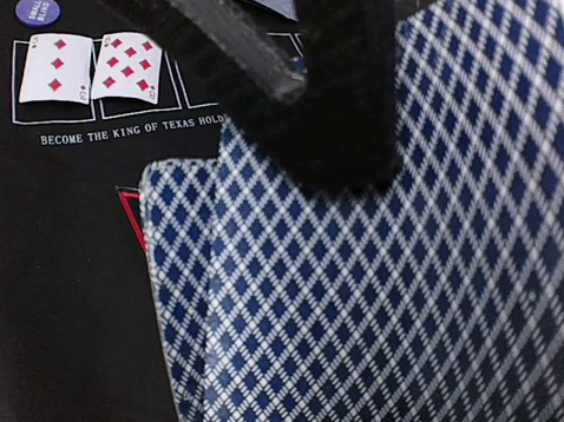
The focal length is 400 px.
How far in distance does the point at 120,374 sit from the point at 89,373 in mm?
21

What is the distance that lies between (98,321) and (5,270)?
0.234 ft

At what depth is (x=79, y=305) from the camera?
0.789 feet

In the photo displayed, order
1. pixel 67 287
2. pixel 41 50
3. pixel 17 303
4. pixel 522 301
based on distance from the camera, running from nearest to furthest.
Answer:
1. pixel 522 301
2. pixel 17 303
3. pixel 67 287
4. pixel 41 50

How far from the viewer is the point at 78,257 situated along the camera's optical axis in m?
0.25

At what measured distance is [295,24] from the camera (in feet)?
1.46

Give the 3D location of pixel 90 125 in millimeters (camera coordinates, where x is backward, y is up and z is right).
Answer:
(-296, 67, -156)

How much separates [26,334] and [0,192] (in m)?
0.10

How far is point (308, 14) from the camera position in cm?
4.0

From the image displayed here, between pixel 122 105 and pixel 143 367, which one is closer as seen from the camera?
pixel 143 367

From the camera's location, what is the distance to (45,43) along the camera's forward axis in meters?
0.30

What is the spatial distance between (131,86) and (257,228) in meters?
0.32

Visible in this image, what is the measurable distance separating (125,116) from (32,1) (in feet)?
0.57

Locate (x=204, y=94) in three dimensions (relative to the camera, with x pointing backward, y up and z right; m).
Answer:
(-0.352, 0.105, -0.071)

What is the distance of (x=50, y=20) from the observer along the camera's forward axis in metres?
0.31

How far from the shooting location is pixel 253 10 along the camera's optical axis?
429 millimetres

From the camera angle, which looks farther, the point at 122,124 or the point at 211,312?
the point at 122,124

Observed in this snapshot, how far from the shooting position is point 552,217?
3.5 centimetres

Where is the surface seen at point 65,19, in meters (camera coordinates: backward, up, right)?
(-0.324, 0.181, -0.215)

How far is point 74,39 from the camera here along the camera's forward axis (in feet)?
1.04

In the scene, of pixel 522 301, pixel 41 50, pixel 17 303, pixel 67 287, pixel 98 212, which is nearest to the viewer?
pixel 522 301

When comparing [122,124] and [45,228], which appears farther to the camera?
[122,124]

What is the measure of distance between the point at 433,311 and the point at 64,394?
0.812 feet
